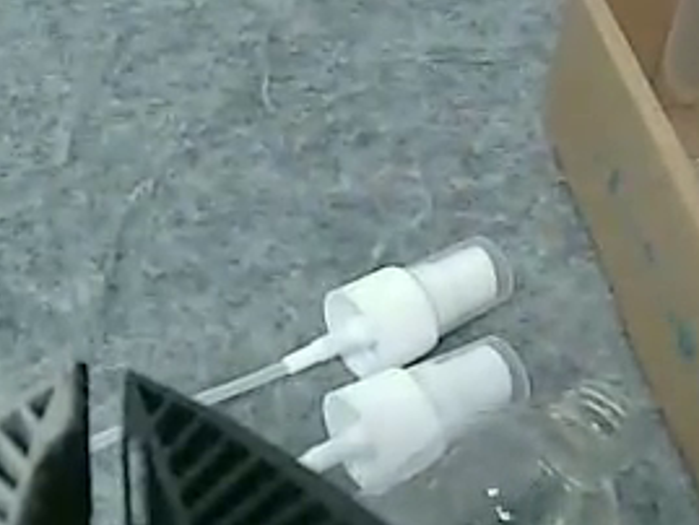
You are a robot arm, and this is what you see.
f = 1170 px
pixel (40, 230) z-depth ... 31.8cm
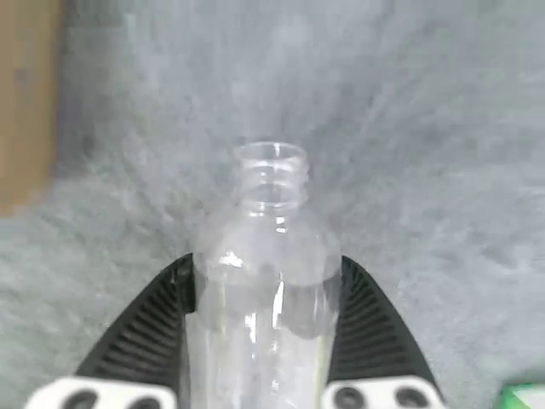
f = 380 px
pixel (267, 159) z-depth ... 18.1cm
